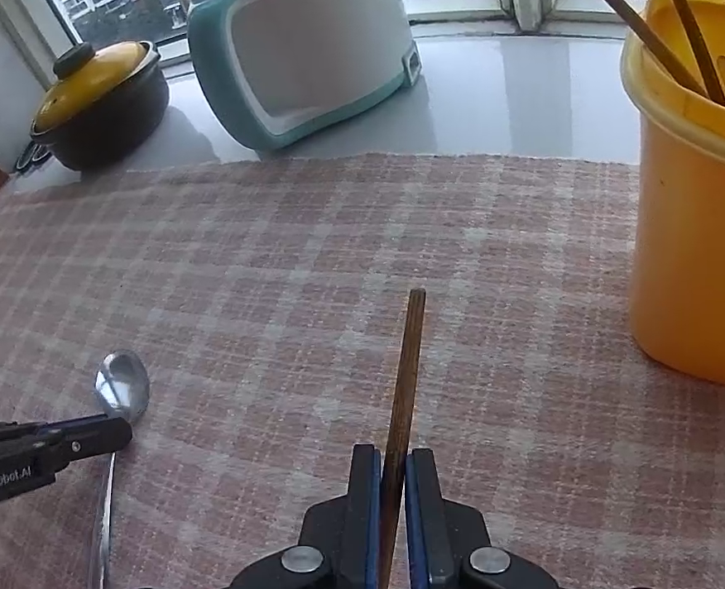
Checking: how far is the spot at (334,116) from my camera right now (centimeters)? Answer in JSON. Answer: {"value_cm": 38.1}
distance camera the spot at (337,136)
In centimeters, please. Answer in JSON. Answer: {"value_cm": 38.3}
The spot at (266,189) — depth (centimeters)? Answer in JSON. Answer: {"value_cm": 36.5}
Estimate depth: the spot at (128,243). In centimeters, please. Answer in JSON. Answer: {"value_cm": 38.1}
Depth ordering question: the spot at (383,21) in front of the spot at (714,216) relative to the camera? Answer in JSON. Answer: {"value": false}
